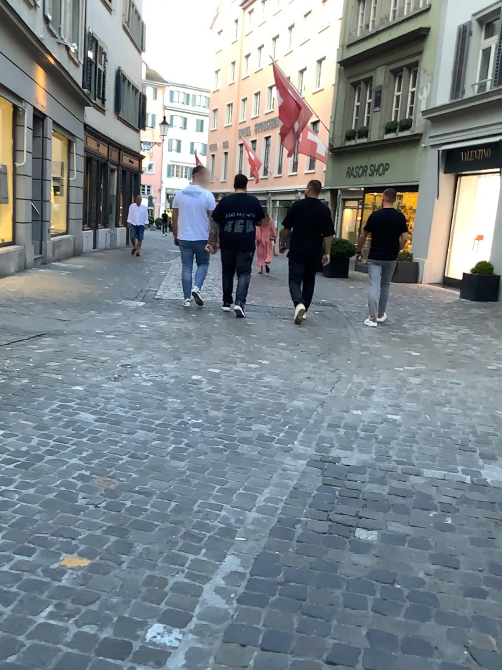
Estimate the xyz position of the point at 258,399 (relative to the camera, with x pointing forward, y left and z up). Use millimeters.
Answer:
(4689, -51, -451)

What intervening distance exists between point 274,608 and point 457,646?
0.57 meters

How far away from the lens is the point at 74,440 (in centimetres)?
353

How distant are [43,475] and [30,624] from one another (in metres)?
1.14

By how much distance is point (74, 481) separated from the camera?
9.91 ft

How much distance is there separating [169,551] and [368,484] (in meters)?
1.21

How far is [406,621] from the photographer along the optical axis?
217 cm

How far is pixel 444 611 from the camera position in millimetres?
2240

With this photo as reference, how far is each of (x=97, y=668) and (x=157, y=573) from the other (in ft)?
1.76

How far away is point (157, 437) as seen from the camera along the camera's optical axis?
3.73 m

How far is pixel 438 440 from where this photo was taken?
4.09m

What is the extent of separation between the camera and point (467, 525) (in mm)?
2920

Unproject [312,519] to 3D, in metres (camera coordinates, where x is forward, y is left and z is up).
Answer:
(2.91, -0.26, -0.80)

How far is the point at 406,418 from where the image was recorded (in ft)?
14.8

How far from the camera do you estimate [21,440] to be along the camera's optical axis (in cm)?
344

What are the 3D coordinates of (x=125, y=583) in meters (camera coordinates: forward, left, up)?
(2.25, 0.42, -0.84)
